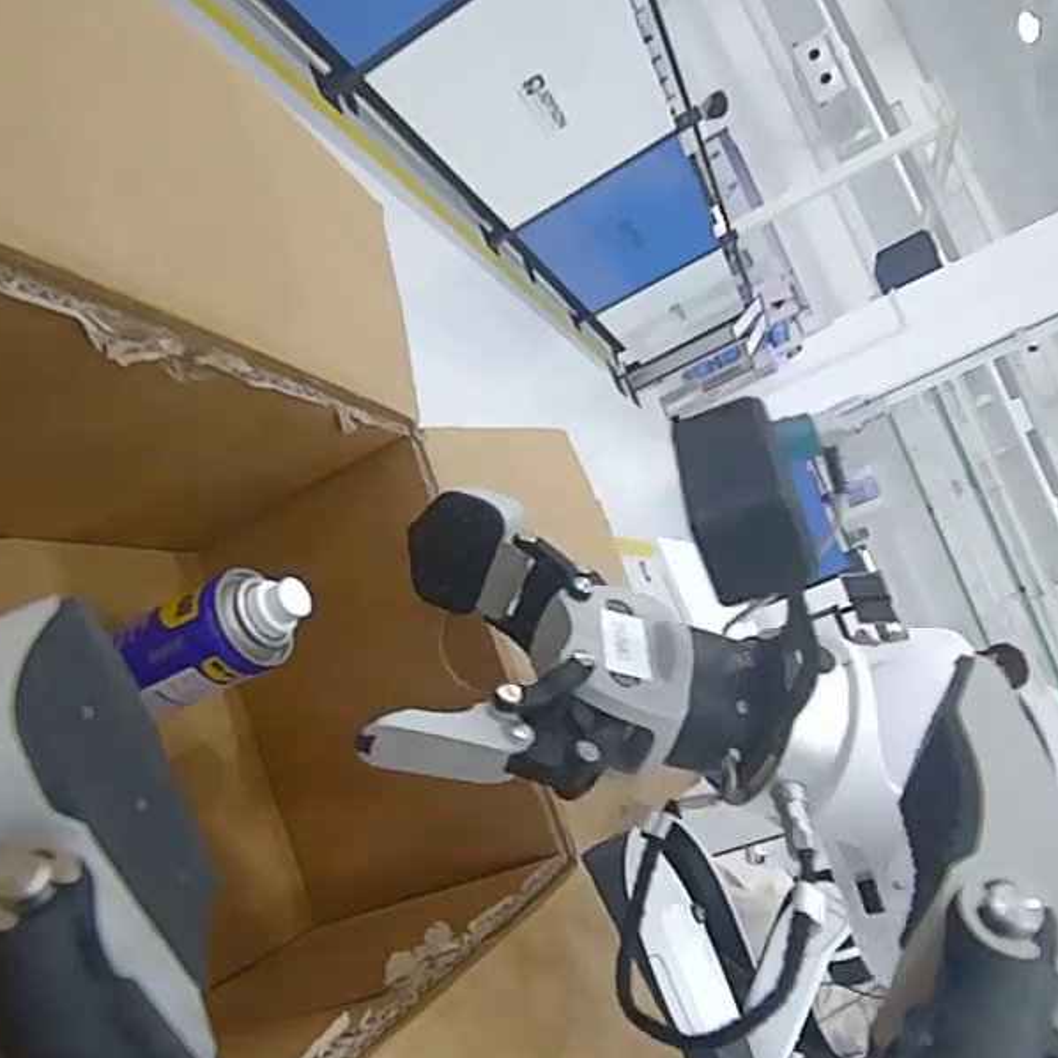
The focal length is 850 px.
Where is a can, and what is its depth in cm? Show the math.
Pixel: (209, 634)
Edge pixels: (198, 590), (244, 681)
Size in the image = sqrt((244 - 198)**2 + (681 - 590)**2) = 102 px
True size ~ 4.2 cm
Distance from the camera = focal length * true size / size in the image = 850 * 4.2 / 102 = 35.0 cm
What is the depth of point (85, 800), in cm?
8.6
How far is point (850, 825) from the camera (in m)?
0.322
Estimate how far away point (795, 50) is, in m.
5.471
